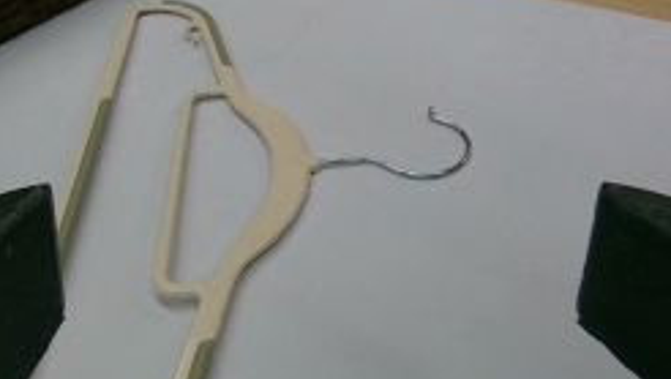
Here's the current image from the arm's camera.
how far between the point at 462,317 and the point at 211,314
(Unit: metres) They're about 0.098 m apart.
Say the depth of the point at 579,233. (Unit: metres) 0.264 m from the camera.
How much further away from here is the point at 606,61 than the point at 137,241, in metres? The point at 606,61 is 0.080 m farther back.
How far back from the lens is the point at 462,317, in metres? Maybe 0.236 m.
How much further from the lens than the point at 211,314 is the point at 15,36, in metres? Roughly 0.194 m.
